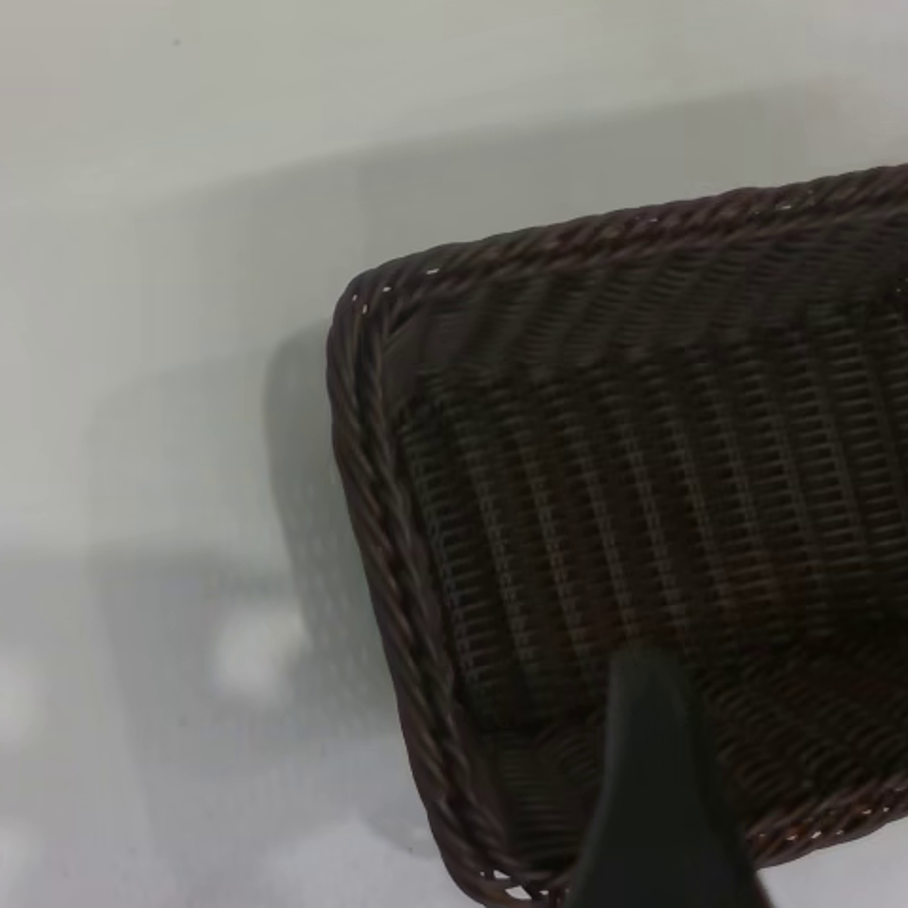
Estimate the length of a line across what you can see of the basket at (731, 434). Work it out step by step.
True size: about 20.5 cm
Edges: (674, 205), (792, 857)
Size in the image = sqrt((792 - 674)^2 + (857 - 205)^2) = 663 px
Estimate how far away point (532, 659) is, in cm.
43.1
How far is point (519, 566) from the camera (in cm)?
43.7
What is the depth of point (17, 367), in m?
0.42
